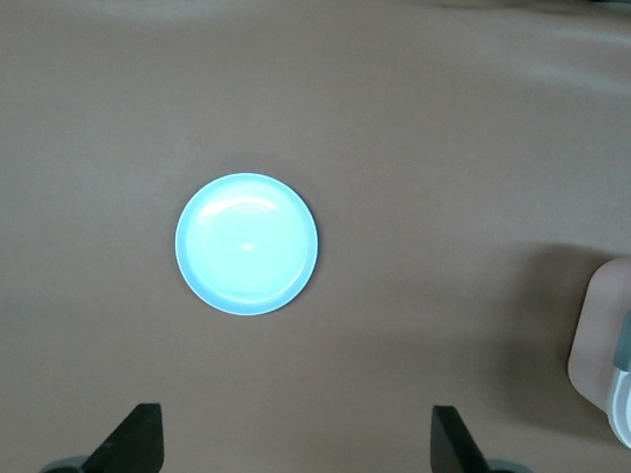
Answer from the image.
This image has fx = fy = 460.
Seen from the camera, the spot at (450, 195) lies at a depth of 24in.
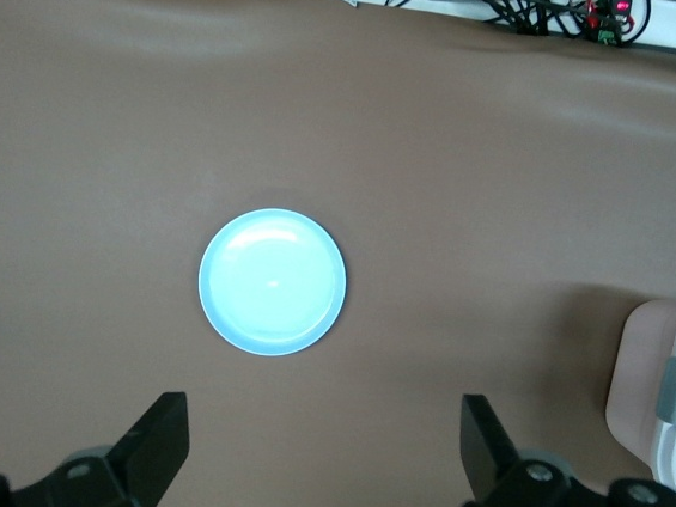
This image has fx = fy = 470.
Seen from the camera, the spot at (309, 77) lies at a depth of 24in.
